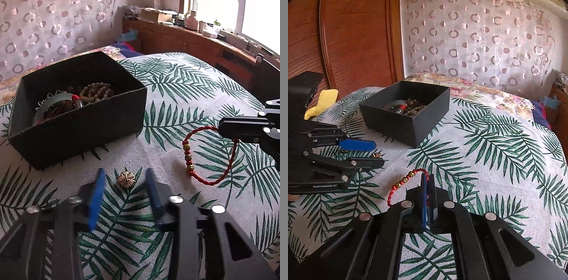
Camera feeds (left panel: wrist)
The black open box at (84, 122) and the wooden cabinet at (196, 43) sit about 55.0 in from each other.
The gold flower ornament at (126, 180) is approximately 0.6 in in width.
Checking the gold flower ornament at (126, 180) against the wooden cabinet at (196, 43), the one with less depth is the gold flower ornament.
In camera coordinates, the black open box at (84, 122) has a depth of 4.5 in.
